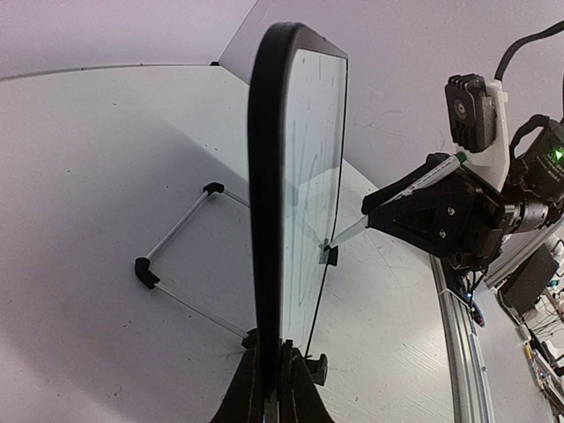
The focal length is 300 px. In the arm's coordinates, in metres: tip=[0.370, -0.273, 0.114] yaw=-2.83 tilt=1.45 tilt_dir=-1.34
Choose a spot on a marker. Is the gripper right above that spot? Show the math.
Marker: at (439, 172)
Going straight down, the gripper lands at: (179, 418)
Offset right in the image ~ 0.107 m
Offset up in the image ~ 0.137 m
Image right, in the arm's axes = (cos(yaw), sin(yaw)) = (cos(-2.83), sin(-2.83)) = (-0.952, -0.307)
Image up, in the arm's axes = (-sin(yaw), cos(yaw)) = (0.307, -0.952)
Move = offset right * image right + offset up * image up = 0.107 * (-0.952, -0.307) + 0.137 * (0.307, -0.952) = (-0.060, -0.163) m
Target = tip + move = (0.370, -0.273) + (-0.060, -0.163) = (0.310, -0.436) m
Distance to move = sqrt((-0.060)**2 + (-0.163)**2) = 0.174 m
Lined up (within 0.02 m)? 0.174 >= 0.02, so no
